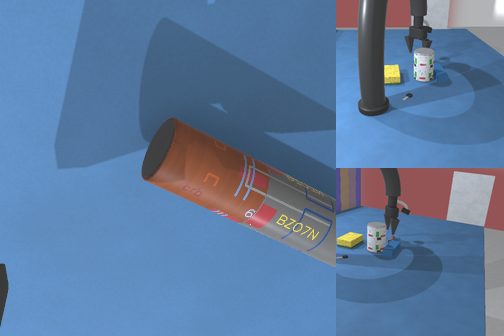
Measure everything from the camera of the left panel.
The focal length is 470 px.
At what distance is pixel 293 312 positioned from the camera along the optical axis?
17.0 cm

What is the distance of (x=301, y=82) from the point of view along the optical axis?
0.130 meters

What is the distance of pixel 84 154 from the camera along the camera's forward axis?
0.132m

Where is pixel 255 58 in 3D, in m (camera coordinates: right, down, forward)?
(0.023, -0.029, 0.125)

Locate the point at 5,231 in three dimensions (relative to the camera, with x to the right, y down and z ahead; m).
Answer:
(-0.049, 0.019, 0.140)

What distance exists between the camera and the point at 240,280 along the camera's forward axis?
6.31 inches

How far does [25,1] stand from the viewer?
0.111 meters

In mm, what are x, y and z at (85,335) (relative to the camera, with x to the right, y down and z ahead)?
(-28, 57, 163)

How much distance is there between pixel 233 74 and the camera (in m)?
0.126

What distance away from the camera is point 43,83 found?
0.121 metres

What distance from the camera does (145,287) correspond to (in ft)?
0.514

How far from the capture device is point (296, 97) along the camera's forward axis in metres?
0.132
